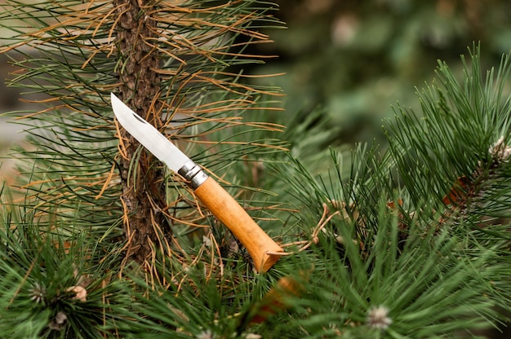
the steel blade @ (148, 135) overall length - 8.5 centimeters
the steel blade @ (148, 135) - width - 1.8 centimeters
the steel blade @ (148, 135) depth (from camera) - 77.9 centimeters
